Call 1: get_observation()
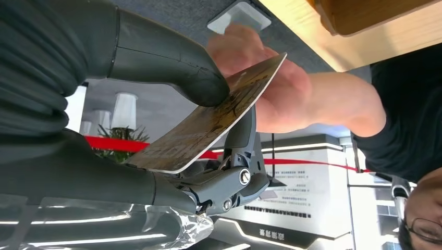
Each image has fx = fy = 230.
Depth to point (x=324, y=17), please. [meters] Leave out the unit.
0.154
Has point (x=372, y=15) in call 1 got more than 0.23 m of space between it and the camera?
No.
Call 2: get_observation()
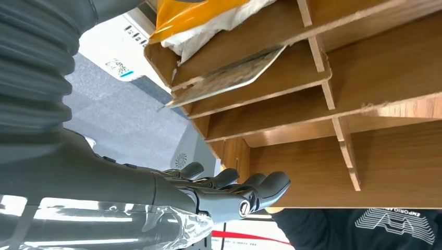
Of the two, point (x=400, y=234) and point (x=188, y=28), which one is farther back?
point (x=400, y=234)
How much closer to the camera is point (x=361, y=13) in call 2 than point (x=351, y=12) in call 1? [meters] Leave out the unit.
0.053
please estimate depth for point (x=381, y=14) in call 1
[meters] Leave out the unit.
0.142
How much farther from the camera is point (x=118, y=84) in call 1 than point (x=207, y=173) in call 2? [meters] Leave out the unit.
1.272
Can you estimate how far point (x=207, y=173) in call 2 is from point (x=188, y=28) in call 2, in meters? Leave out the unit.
1.248
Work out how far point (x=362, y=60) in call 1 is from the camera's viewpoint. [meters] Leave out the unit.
0.450
